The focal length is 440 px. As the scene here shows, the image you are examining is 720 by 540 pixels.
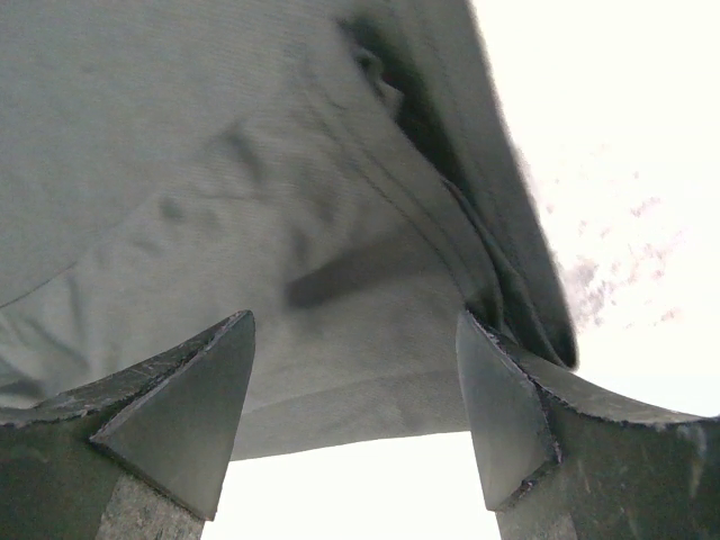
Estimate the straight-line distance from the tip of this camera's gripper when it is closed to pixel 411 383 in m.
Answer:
0.040

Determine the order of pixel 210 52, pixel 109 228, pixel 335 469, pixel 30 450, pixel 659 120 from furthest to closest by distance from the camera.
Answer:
pixel 335 469, pixel 109 228, pixel 210 52, pixel 659 120, pixel 30 450

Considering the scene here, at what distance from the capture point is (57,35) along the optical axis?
0.492ft

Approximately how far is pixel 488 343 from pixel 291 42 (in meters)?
0.101

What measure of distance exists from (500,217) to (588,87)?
0.042m

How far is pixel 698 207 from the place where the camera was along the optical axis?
122 millimetres

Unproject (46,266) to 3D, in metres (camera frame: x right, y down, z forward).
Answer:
(-0.147, -0.001, 0.200)

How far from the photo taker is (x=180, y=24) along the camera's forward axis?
0.448 feet

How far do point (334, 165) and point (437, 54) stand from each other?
0.043 meters

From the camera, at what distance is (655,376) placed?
0.148 m

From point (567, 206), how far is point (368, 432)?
12.0cm

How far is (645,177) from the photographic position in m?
0.122

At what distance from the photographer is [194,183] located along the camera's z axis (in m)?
0.155

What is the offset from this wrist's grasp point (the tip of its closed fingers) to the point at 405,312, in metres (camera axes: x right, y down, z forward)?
(0.018, -0.003, 0.007)

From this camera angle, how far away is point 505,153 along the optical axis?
0.127 meters

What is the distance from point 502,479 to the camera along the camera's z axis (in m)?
0.097

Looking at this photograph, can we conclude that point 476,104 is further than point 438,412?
No

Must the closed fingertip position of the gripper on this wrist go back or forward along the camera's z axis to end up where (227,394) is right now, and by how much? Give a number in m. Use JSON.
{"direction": "back", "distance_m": 0.028}

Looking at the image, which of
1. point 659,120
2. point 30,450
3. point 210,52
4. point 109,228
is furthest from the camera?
point 109,228

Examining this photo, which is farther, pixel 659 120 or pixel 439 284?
pixel 439 284

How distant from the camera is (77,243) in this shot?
0.619 feet

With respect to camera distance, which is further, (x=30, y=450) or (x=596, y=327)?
(x=596, y=327)

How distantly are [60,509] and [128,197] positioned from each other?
0.442 feet

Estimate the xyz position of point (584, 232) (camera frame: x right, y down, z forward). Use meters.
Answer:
(0.065, -0.011, 0.133)

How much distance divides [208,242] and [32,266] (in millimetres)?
105

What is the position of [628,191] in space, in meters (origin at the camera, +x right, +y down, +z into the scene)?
(0.074, -0.022, 0.125)

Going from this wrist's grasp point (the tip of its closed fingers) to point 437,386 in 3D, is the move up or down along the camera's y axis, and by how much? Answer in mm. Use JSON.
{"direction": "down", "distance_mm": 27}
